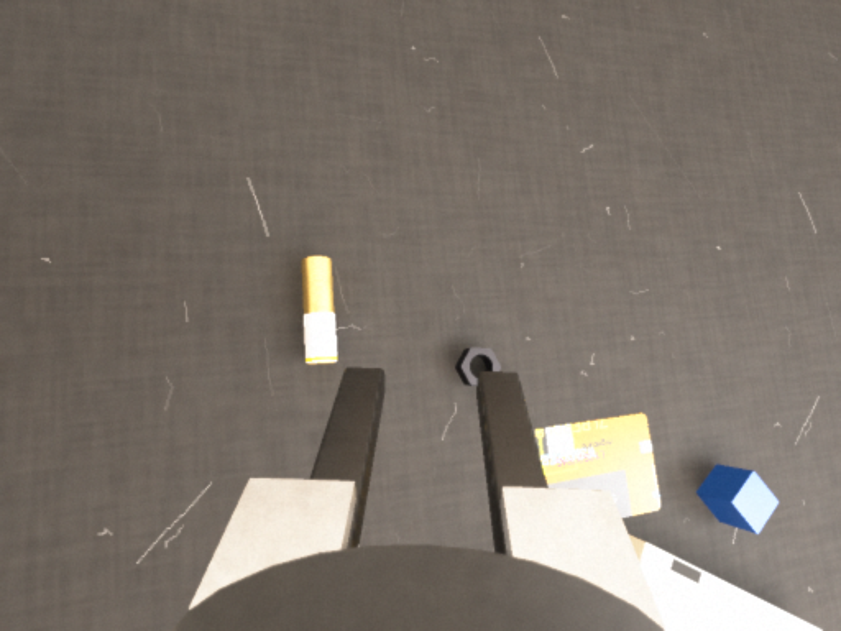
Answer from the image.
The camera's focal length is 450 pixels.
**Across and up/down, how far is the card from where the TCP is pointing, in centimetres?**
right: 9.6 cm; down: 10.0 cm

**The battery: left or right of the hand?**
left

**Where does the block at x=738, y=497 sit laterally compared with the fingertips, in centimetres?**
right: 16.7 cm

